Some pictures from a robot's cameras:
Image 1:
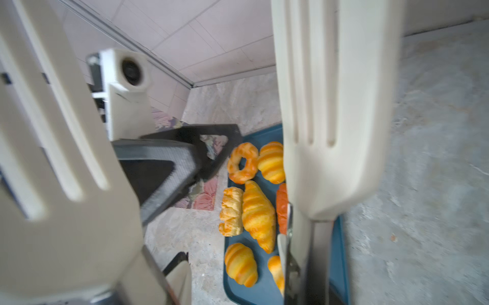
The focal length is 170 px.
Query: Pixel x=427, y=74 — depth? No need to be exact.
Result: 272 mm
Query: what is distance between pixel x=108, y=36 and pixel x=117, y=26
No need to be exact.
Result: 51 mm
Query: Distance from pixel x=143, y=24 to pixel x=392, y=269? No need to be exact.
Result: 809 mm
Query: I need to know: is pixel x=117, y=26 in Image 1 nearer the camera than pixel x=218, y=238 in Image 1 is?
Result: Nope
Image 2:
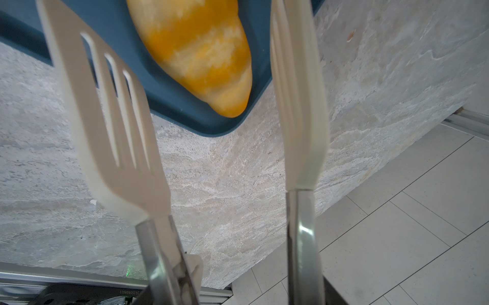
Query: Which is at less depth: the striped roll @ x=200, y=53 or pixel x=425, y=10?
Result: The striped roll @ x=200, y=53
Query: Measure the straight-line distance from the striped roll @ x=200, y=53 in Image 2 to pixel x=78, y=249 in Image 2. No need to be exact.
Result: 235 mm
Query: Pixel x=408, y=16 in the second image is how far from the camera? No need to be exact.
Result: 192 mm
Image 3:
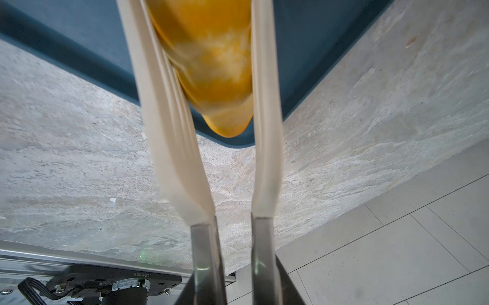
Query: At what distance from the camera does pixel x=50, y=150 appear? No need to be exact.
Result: 121 mm
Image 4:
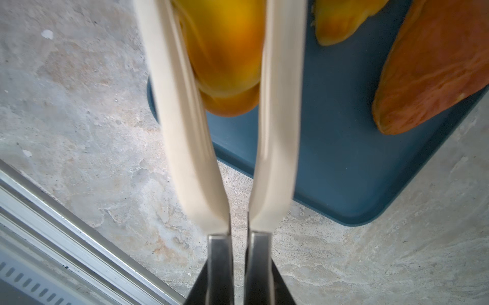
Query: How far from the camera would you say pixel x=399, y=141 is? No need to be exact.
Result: 175 mm
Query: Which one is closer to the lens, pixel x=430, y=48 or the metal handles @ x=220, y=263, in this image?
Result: The metal handles @ x=220, y=263
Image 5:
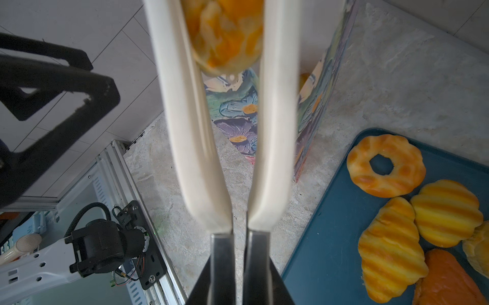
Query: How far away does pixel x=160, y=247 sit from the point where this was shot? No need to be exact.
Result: 423 mm
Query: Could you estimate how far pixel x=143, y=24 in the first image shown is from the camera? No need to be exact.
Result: 537 mm
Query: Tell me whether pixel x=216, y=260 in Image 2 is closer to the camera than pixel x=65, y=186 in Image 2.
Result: Nope
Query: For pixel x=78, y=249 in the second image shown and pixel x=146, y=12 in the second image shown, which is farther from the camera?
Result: Pixel x=78, y=249 in the second image shown
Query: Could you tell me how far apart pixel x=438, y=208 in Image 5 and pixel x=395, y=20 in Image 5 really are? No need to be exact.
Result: 358 mm
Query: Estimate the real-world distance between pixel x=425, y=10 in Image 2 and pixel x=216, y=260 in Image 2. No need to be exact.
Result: 445 mm
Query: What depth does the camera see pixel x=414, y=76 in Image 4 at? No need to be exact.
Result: 128 mm
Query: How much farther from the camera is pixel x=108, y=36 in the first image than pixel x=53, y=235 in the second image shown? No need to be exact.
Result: 438 mm
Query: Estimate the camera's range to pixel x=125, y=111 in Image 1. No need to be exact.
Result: 165 mm
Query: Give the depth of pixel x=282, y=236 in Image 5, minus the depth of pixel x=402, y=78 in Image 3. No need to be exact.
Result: 167 mm
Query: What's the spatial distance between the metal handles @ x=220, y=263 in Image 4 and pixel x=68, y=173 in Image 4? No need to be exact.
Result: 212 mm
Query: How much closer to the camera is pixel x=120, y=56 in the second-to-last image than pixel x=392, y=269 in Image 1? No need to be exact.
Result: 96 mm
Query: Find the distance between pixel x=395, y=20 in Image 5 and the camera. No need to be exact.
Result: 356 mm
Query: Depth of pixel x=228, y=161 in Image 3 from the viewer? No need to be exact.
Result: 181 mm
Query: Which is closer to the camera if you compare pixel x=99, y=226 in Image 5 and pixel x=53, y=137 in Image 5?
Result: Pixel x=53, y=137 in Image 5
